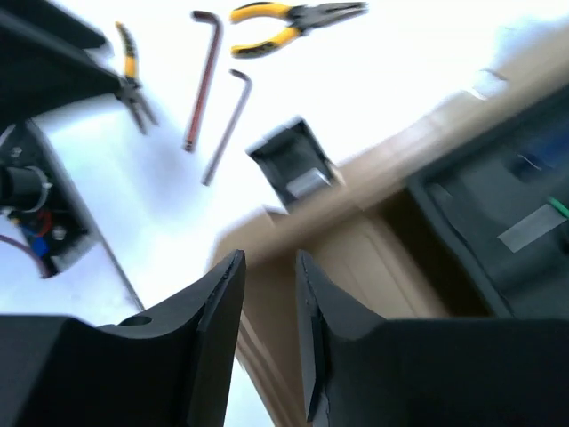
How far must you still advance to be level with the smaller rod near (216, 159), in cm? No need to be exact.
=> 25 cm
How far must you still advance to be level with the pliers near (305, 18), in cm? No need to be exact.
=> 35 cm
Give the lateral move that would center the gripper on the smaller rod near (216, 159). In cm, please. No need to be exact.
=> left: 8 cm
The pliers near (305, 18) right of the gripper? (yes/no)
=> yes
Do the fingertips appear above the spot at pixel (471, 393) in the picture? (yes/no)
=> yes
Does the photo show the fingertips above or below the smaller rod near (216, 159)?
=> below
